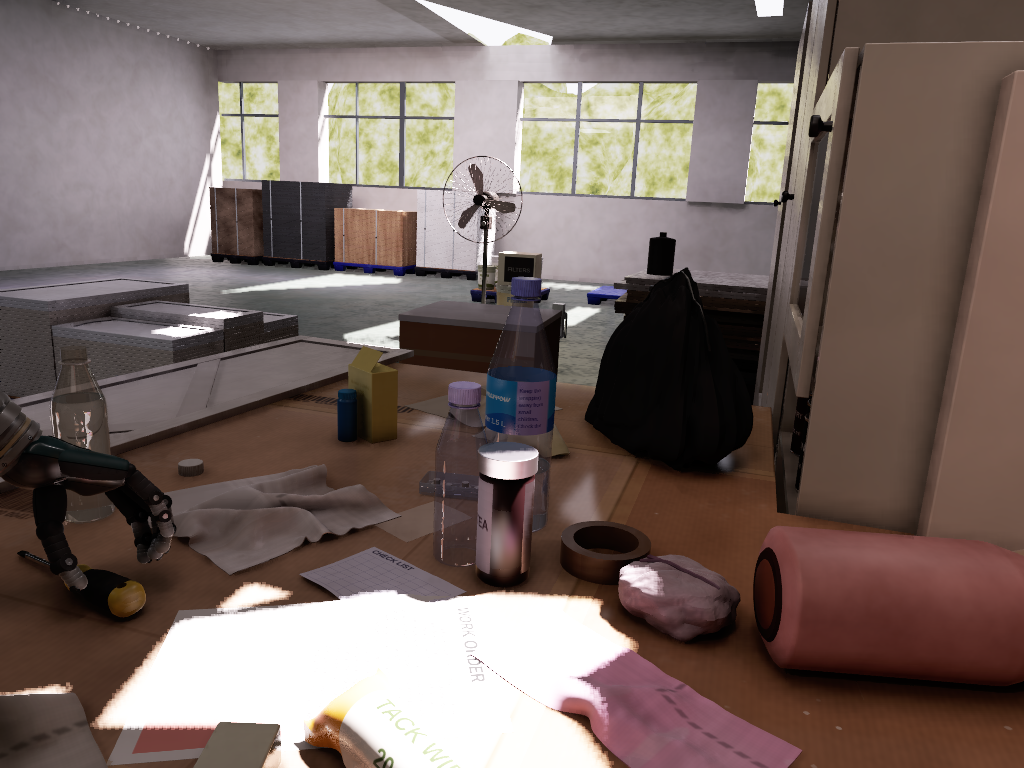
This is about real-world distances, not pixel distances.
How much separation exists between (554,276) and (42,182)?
7149mm

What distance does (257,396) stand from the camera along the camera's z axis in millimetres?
1451

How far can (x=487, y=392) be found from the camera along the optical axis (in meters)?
0.923

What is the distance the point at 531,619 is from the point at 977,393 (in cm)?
59.8

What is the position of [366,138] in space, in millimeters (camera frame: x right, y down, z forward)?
(-2661, -4489, 13715)

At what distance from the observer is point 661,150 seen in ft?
40.846

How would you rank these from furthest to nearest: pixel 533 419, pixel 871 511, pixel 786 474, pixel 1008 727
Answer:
pixel 786 474 → pixel 871 511 → pixel 533 419 → pixel 1008 727

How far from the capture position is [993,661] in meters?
0.639

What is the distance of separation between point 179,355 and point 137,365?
20.9cm

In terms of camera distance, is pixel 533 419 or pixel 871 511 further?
pixel 871 511

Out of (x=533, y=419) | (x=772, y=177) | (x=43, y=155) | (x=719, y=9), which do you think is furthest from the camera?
(x=772, y=177)

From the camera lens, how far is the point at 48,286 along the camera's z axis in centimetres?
386.6

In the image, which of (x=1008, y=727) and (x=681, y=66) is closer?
(x=1008, y=727)

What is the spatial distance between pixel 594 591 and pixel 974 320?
0.546 metres

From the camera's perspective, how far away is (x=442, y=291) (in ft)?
31.286

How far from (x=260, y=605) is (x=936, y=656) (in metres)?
0.626

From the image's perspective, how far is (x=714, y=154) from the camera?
10482mm

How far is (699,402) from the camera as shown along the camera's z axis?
115.6 centimetres

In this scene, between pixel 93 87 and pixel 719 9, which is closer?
pixel 719 9

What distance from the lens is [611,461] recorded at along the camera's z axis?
48.31 inches

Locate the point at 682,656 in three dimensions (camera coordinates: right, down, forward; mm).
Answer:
(159, 255, 701)

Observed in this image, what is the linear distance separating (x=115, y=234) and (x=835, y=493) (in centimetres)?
1212.7

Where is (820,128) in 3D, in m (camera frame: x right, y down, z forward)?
(0.402, -0.333, 0.978)
